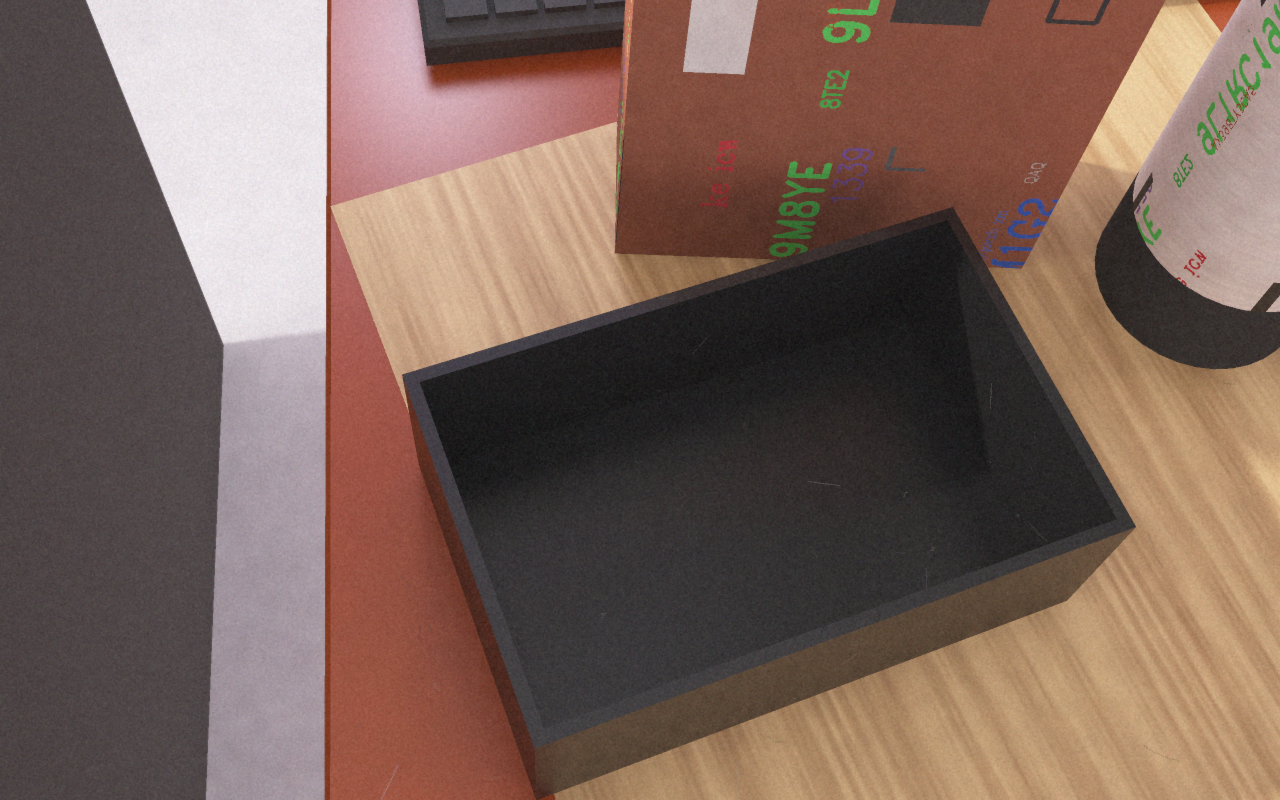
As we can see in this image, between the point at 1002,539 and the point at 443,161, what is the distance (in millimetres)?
244

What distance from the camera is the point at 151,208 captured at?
4.009 feet

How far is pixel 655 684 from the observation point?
0.45m

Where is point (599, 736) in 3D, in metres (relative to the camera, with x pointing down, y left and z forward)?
(0.092, 0.011, 0.398)

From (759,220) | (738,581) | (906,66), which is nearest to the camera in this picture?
(906,66)

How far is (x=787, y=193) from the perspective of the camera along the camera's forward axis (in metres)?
0.49

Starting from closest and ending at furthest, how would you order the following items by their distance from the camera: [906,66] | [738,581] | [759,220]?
[906,66] < [738,581] < [759,220]

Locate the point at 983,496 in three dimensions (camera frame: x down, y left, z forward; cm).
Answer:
(3.2, -11.5, 49.0)

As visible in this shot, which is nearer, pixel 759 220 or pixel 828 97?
pixel 828 97

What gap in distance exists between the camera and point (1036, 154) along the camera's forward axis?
0.47 metres

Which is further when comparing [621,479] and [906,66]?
[621,479]

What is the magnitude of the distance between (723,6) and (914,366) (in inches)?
6.18

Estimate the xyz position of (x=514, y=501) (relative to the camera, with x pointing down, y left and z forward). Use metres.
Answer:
(0.033, 0.041, 0.480)

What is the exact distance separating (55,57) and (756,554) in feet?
2.33

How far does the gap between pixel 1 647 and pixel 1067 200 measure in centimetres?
61.0

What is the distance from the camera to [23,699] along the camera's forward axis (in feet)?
2.74

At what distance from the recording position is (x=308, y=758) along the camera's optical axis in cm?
131.9

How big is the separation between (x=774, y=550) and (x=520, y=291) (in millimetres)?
130

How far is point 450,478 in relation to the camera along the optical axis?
417 mm

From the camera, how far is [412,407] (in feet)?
1.41

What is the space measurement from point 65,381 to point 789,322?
0.63 meters

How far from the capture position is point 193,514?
1.31 metres
